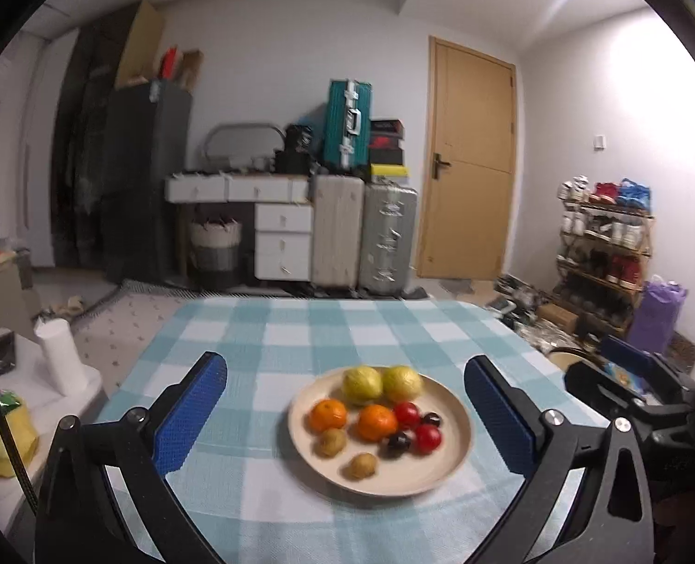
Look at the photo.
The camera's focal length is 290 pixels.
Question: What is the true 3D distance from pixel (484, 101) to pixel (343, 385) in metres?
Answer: 2.77 metres

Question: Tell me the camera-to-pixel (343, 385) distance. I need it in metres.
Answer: 0.32 metres

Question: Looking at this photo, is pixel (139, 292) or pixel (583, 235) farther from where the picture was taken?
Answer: pixel (139, 292)

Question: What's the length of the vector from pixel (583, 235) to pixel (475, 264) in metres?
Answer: 1.27 metres

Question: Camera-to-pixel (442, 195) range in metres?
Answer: 2.27 metres

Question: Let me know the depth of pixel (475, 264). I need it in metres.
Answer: 2.53 metres

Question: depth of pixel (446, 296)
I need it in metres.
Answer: 2.08 metres

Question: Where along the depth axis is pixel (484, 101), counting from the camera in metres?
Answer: 2.02 metres

